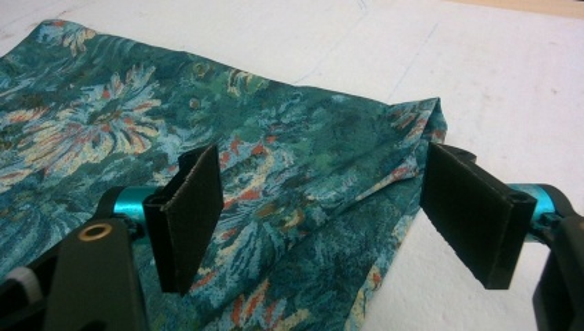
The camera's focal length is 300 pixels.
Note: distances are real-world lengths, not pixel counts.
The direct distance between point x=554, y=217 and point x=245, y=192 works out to fourteen centimetres.
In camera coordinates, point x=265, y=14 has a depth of thirty-four centimetres.
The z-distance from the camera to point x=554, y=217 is seven centimetres.
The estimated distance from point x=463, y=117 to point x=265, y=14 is twenty-four centimetres.
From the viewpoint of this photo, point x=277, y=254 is fourteen centimetres away.
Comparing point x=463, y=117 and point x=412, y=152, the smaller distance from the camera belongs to point x=412, y=152.
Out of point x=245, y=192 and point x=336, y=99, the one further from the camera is point x=336, y=99.
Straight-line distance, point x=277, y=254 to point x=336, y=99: eleven centimetres.
